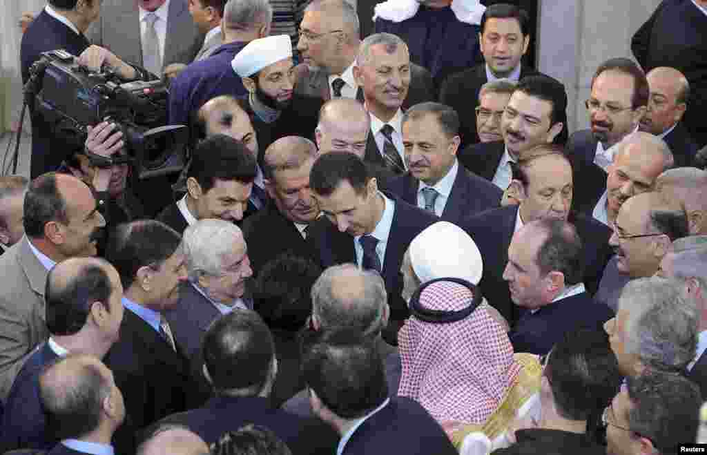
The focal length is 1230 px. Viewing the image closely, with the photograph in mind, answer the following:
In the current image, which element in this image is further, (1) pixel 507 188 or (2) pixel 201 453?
(1) pixel 507 188

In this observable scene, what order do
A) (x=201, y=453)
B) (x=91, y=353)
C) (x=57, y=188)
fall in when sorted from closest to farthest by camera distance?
(x=201, y=453) < (x=91, y=353) < (x=57, y=188)

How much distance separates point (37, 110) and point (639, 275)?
8.36 ft

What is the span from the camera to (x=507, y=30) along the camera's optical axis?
6254 millimetres

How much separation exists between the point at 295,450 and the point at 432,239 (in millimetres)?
950

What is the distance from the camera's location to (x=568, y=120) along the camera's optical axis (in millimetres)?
8227

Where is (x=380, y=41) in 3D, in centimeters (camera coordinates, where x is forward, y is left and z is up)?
(577, -12, 87)

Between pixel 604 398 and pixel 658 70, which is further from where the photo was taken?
pixel 658 70

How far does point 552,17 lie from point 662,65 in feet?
5.47

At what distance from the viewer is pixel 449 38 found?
22.0ft

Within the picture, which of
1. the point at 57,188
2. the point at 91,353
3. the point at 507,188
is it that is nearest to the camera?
the point at 91,353

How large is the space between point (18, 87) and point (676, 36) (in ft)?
16.2

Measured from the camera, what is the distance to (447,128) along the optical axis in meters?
5.18

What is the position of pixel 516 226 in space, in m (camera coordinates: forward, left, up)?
(4.84, -0.64, 0.01)

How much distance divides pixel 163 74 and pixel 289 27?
119 cm

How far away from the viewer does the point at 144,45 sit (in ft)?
22.1

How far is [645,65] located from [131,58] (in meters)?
2.84

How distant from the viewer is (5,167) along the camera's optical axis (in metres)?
8.47

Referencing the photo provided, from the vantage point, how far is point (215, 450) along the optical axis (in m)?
3.01

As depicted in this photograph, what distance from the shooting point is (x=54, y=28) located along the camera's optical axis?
6.00 m

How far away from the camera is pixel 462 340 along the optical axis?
343cm

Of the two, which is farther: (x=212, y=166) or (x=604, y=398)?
(x=212, y=166)

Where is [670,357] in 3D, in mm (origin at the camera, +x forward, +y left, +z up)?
(3592, -925, -381)
